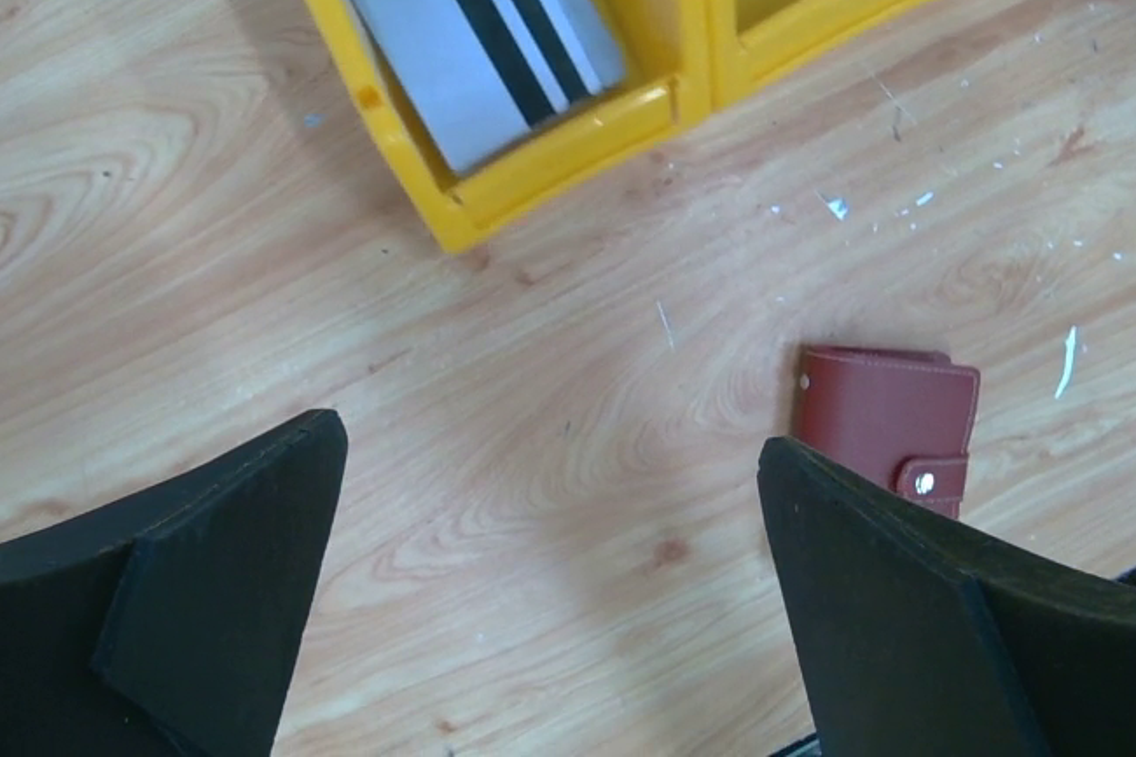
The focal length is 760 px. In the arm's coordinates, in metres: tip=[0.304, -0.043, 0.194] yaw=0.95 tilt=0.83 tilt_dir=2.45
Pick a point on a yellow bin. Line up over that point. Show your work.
Yellow bin: at (715, 30)
Where the gripper would land: (510, 366)
Error right in the picture: about 0.066 m
Error up in the picture: about 0.122 m
Picture right, in the arm's axes = (cos(yaw), sin(yaw)) = (cos(0.95), sin(0.95)) = (0.582, 0.813)
Picture up, in the arm's axes = (-sin(yaw), cos(yaw)) = (-0.813, 0.582)
Move = error right * picture right + error up * picture up = 0.066 * (0.582, 0.813) + 0.122 * (-0.813, 0.582) = (-0.061, 0.125) m
Goal = tip + move = (0.304, -0.043) + (-0.061, 0.125) = (0.243, 0.082) m
Distance to move = sqrt((-0.061)^2 + 0.125^2) = 0.139 m
Lined up already (within 0.02 m)? 0.139 >= 0.02, so no
